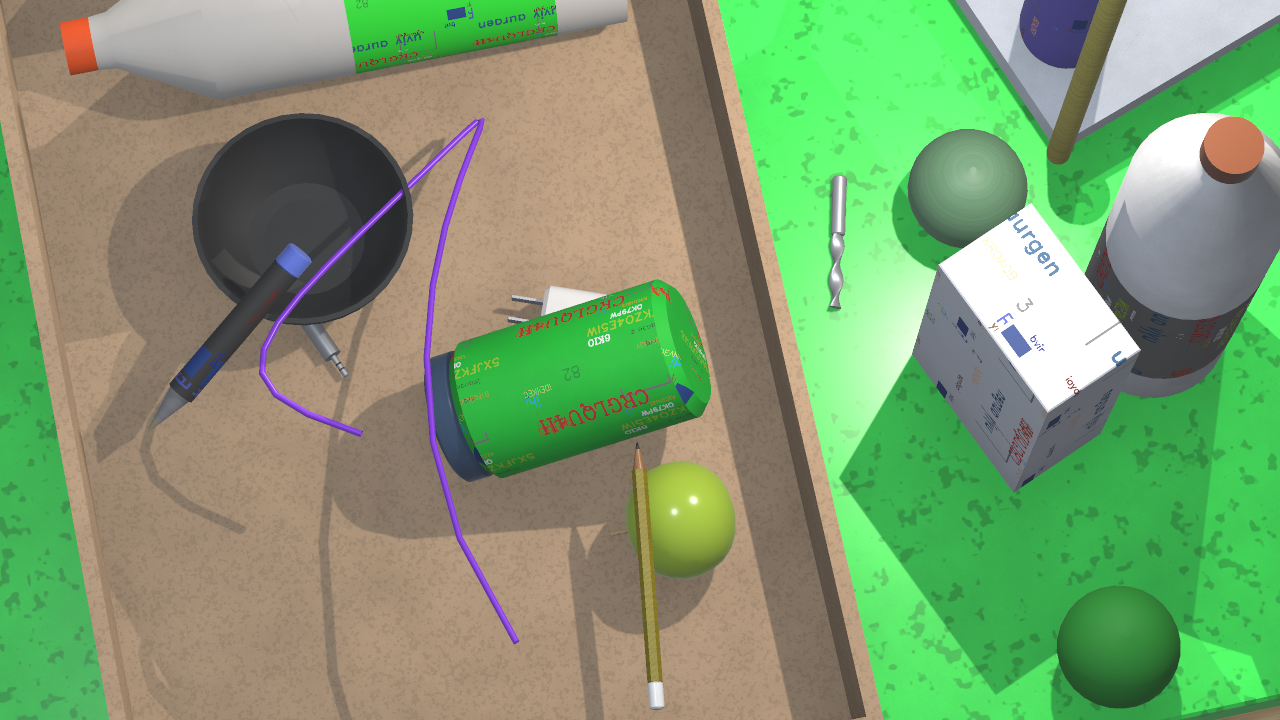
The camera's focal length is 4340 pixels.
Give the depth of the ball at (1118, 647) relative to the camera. 2.32 m
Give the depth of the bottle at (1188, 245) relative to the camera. 2.19 m
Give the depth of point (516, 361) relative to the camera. 2.33 m
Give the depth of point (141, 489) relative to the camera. 2.40 m
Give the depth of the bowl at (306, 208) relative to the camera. 2.43 m
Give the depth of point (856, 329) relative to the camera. 2.43 m
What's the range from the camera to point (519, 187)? 2.45 m
